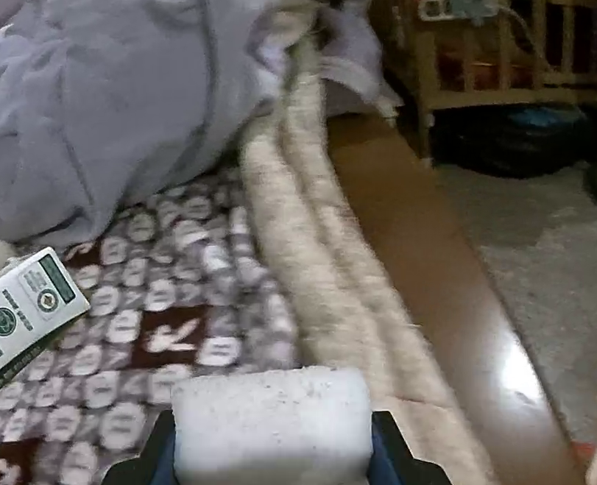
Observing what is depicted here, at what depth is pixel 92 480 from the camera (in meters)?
0.196

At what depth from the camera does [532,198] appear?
99.6cm

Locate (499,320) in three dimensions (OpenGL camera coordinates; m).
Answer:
(0.110, -0.039, -0.229)

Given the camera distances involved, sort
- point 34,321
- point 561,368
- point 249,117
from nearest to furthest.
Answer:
point 34,321 < point 249,117 < point 561,368

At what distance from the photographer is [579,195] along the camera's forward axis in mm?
985

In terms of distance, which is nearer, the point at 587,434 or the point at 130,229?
the point at 130,229

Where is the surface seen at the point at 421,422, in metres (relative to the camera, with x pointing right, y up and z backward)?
(0.050, -0.070, -0.165)

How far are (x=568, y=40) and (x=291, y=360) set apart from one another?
1064 mm

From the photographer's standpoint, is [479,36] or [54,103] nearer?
[54,103]

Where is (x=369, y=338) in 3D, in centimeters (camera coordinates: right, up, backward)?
(3.1, -4.2, -19.4)

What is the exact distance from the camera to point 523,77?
3.059 ft

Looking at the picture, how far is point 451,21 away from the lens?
0.838 meters

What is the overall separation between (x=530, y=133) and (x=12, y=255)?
41.62 inches

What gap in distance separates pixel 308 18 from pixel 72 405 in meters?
0.392

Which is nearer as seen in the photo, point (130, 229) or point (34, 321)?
point (34, 321)

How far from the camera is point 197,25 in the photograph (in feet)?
0.990

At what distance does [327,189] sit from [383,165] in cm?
10.1

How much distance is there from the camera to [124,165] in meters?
0.329

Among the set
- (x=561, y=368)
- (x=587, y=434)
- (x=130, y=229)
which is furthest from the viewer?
(x=561, y=368)

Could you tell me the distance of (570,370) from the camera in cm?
65.4

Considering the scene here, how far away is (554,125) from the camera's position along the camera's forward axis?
0.961m

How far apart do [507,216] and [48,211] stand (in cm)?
91.6

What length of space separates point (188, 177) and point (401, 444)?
0.316 m
